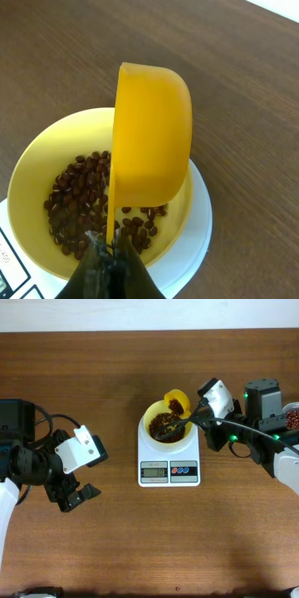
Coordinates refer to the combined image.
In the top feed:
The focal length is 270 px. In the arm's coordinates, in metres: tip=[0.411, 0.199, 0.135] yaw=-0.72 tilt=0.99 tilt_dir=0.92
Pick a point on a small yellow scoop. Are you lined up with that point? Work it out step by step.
Small yellow scoop: at (152, 134)
Spot straight below the gripper: (133, 286)
Error right in the image ≈ 0.016 m
Error up in the image ≈ 0.044 m
Image right, in the arm's axes = (cos(yaw), sin(yaw)) = (cos(-0.72), sin(-0.72)) = (0.752, -0.659)
Image up, in the arm's axes = (-sin(yaw), cos(yaw)) = (0.659, 0.752)
Move = error right × image right + error up × image up = 0.016 × (0.752, -0.659) + 0.044 × (0.659, 0.752) = (0.041, 0.023) m
Goal = tip + move = (0.411, 0.199) + (0.041, 0.023) = (0.452, 0.222) m
Length of the move = √(0.041² + 0.023²) = 0.047 m
Lined up (within 0.02 m)? 0.047 ≥ 0.02, so no
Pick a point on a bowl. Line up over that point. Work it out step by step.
Bowl: at (30, 178)
Spot straight below the gripper: (133, 286)
Error right in the image ≈ -0.070 m
Error up in the image ≈ 0.064 m
Image right, in the arm's axes = (cos(yaw), sin(yaw)) = (cos(-0.72), sin(-0.72)) = (0.752, -0.659)
Image up, in the arm's axes = (-sin(yaw), cos(yaw)) = (0.659, 0.752)
Move = error right × image right + error up × image up = -0.070 × (0.752, -0.659) + 0.064 × (0.659, 0.752) = (-0.010, 0.094) m
Goal = tip + move = (0.411, 0.199) + (-0.010, 0.094) = (0.401, 0.293) m
Length of the move = √((-0.010)² + 0.094²) = 0.095 m
Lined up before moving (within 0.02 m)? 0.095 ≥ 0.02, so no
